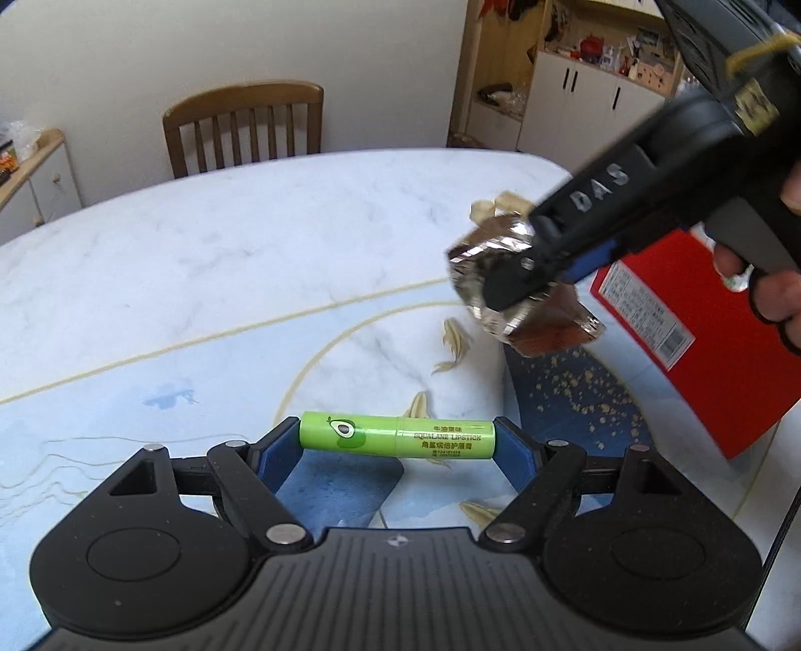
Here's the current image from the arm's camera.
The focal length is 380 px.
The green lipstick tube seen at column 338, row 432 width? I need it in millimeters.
Around 16 millimeters.
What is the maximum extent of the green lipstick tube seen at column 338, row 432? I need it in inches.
Around 3.0 inches.
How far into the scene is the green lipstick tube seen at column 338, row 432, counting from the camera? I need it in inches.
Around 5.5 inches.
